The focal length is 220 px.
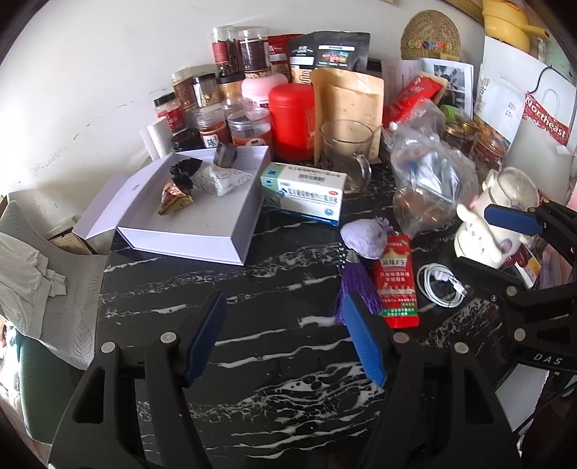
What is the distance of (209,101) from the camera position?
0.493 m

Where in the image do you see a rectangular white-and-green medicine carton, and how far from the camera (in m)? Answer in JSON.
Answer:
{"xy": [307, 194], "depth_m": 0.347}

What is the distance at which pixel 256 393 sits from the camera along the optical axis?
0.220 meters

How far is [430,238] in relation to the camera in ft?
1.118

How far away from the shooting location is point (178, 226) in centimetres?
40.1

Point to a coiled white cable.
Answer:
(443, 284)

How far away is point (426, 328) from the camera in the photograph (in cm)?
24.7

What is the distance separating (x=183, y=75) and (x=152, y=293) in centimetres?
55.2

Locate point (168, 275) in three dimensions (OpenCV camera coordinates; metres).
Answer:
(-0.201, 0.070, 0.339)

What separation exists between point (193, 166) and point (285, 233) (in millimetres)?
243

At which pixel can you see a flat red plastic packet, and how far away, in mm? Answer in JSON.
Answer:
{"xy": [396, 284], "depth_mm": 282}

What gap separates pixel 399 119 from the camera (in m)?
0.366

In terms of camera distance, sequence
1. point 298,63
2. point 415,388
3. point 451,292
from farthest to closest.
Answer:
point 298,63
point 451,292
point 415,388

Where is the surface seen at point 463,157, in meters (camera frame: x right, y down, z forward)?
(0.290, -0.124, 0.259)

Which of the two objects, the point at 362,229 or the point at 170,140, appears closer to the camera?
the point at 362,229

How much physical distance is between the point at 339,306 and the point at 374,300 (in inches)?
1.97

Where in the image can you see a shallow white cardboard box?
[202, 231]

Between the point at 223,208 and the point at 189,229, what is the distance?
0.079 metres

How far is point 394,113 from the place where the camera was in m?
0.405

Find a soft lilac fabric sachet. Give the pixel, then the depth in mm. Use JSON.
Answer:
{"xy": [364, 241], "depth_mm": 298}

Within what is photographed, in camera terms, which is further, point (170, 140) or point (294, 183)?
point (170, 140)

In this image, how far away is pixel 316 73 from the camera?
1.144ft
